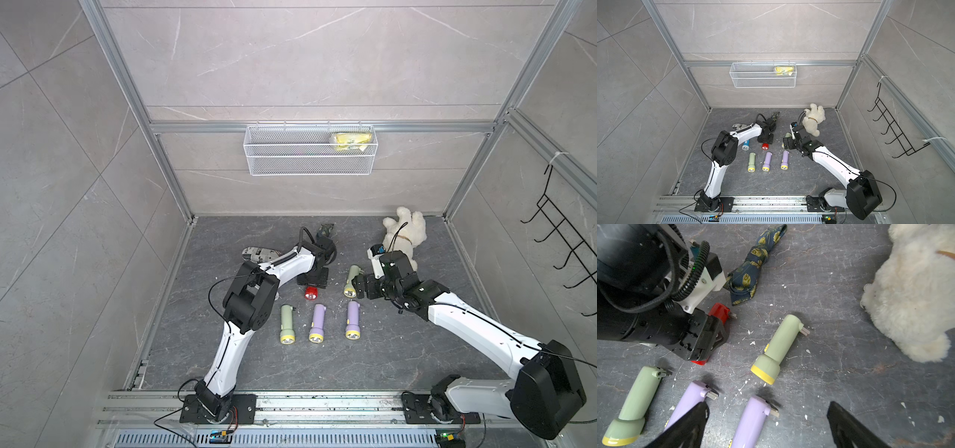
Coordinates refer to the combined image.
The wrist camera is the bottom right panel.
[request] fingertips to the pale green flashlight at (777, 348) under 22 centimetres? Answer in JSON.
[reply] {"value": true}
